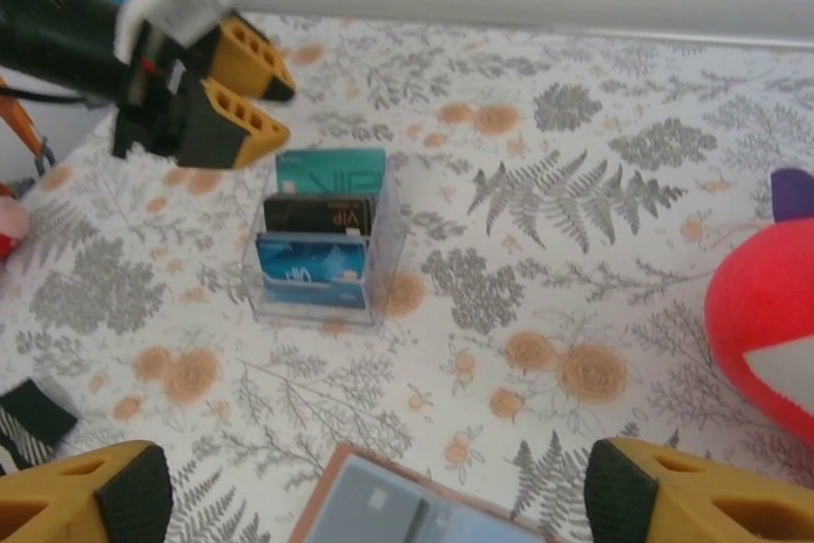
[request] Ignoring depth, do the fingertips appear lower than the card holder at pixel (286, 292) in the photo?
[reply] yes
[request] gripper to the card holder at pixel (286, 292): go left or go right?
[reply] left
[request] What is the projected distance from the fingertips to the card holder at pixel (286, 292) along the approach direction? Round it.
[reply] 30 centimeters
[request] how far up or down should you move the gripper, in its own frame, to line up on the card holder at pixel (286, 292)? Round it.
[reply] down: 13 centimeters
